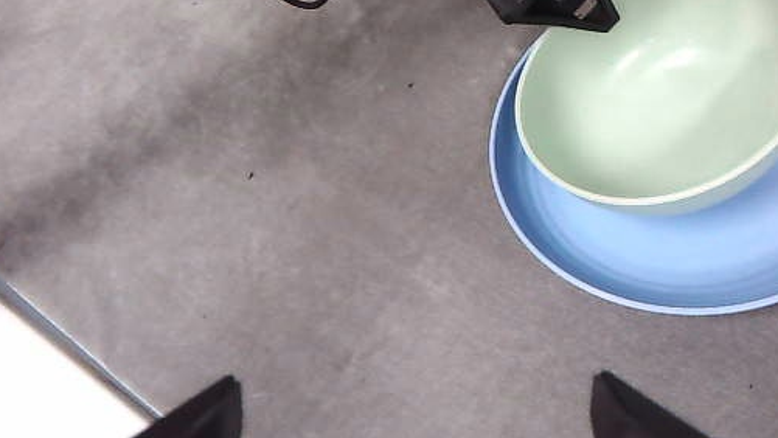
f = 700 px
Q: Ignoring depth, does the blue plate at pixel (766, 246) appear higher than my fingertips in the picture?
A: Yep.
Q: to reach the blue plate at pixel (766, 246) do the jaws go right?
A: Yep.
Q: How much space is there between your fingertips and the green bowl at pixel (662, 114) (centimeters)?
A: 30.2
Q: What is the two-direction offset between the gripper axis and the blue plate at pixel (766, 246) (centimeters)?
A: right by 17.0, then down by 5.9
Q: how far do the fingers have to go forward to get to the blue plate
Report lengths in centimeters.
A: 21.1
